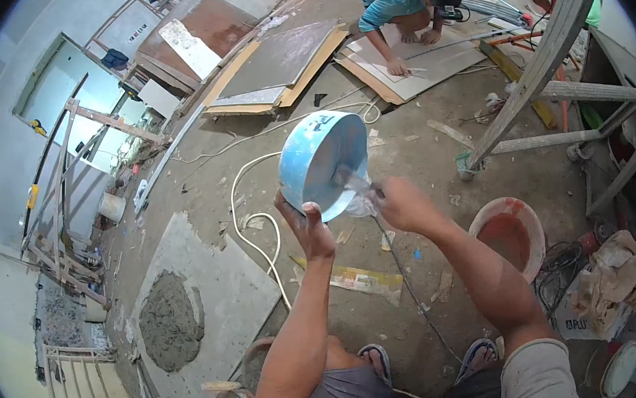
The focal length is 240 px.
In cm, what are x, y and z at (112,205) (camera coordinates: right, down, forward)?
(-238.1, 4.0, 197.9)

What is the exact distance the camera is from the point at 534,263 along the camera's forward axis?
40.3 cm

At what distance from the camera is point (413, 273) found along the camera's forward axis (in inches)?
26.97

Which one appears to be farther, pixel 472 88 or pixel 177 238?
pixel 177 238

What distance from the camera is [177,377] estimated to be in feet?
2.905

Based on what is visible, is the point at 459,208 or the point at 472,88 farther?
the point at 472,88

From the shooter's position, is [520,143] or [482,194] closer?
[520,143]

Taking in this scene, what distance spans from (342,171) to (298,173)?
0.484 feet

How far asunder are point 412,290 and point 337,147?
20.32 inches

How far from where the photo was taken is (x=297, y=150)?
0.944ft

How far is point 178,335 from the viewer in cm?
97.3

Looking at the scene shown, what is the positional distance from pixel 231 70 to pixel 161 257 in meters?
1.644

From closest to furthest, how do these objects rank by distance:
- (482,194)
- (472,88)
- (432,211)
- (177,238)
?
(432,211) < (482,194) < (472,88) < (177,238)

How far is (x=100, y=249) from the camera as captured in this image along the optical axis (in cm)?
231.5

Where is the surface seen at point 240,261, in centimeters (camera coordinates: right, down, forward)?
(-34.0, 27.1, 98.1)

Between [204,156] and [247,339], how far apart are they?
1258 mm

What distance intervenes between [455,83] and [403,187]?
0.930m

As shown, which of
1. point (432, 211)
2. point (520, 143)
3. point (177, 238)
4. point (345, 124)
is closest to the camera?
point (432, 211)

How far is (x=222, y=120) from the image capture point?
160.0 centimetres

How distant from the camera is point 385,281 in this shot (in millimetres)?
709

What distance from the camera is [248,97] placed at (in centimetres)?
135.9

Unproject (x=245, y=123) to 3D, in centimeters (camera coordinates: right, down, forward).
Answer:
(-46.2, -48.2, 141.4)

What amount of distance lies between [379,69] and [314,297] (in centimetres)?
120.6
